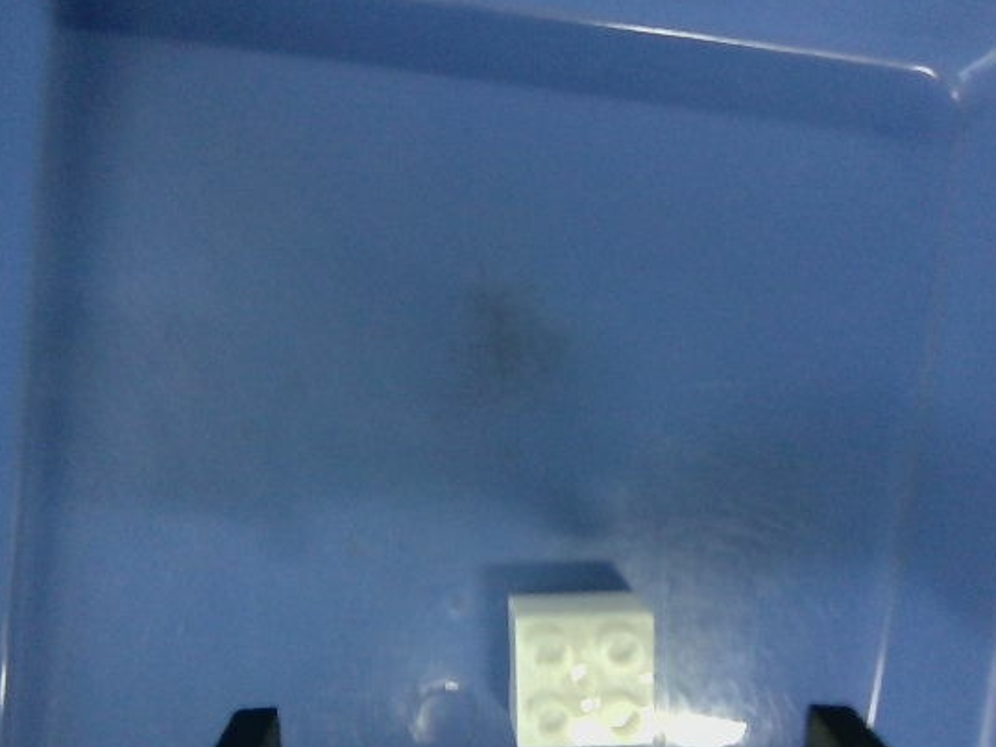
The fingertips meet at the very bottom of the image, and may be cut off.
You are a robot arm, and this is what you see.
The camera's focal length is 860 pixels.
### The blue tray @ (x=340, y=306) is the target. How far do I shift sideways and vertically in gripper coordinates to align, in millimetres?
The in-plane displacement from the gripper axis to the blue tray @ (x=340, y=306) amounts to 48 mm left and 77 mm up.

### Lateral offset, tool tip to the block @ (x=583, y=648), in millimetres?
Roughly 12 mm right for the block @ (x=583, y=648).

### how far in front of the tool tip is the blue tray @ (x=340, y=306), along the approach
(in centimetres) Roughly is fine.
That'd be 7 cm.

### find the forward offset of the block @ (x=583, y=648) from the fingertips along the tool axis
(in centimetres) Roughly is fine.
5 cm more.

